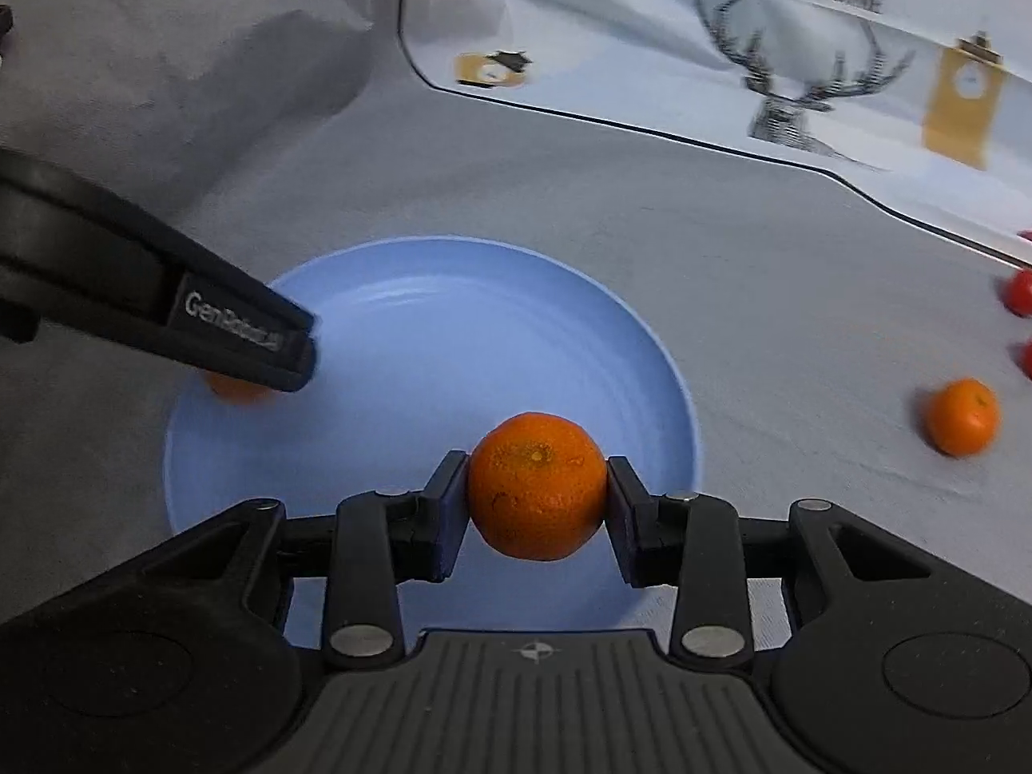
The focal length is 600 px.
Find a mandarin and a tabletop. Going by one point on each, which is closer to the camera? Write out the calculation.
Mandarin: pixel (537, 486), depth ≈ 12.0 cm
Tabletop: pixel (783, 287), depth ≈ 29.3 cm
Comparison: 12.0 < 29.3
Closer: mandarin
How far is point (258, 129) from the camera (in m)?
0.30
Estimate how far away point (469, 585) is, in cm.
18.2
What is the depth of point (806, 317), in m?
0.28
